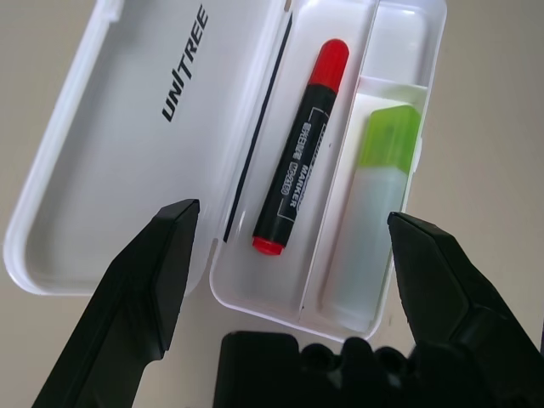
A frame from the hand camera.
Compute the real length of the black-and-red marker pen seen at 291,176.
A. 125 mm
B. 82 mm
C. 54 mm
A.
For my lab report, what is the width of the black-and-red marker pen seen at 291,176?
17 mm
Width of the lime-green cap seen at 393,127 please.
26 mm
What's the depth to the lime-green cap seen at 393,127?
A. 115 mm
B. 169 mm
B.
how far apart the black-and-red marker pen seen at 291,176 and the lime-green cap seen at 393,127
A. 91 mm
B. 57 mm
B.
